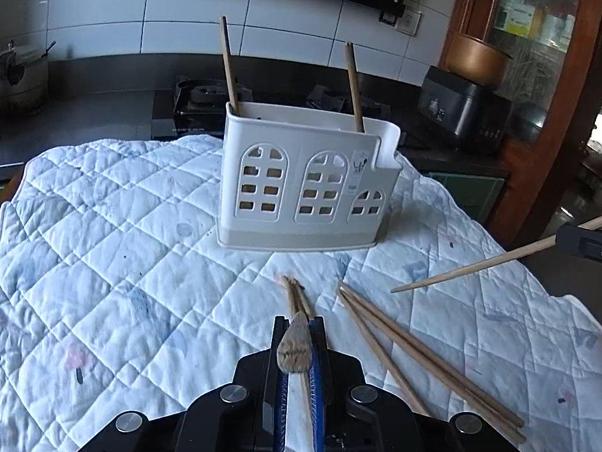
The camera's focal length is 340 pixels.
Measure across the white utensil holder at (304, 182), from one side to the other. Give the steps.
Real size ≈ 15.5 cm
Opposite edges: (304, 250), (316, 110)
Size in pixels = √((316 − 304)² + (250 − 110)²) = 141 px
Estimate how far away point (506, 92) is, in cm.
104.9
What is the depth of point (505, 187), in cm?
105.5
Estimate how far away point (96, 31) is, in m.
0.745
